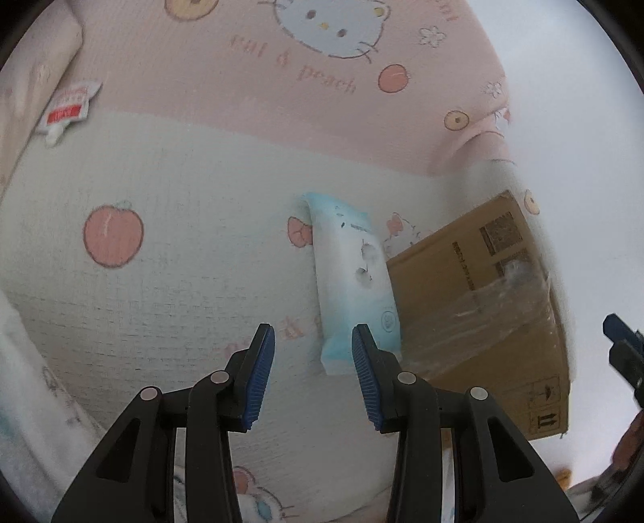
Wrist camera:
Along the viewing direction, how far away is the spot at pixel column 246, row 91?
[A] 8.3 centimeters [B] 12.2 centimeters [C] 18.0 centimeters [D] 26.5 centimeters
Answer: [D]
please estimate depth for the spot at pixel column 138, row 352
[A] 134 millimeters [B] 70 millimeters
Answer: [A]
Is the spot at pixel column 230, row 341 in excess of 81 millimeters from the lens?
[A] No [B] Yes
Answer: [B]
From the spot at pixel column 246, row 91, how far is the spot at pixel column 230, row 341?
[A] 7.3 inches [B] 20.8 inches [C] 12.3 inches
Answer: [C]
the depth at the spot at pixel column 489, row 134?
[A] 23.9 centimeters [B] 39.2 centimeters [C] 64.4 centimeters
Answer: [B]
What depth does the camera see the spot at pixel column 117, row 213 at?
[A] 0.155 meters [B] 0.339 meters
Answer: [A]
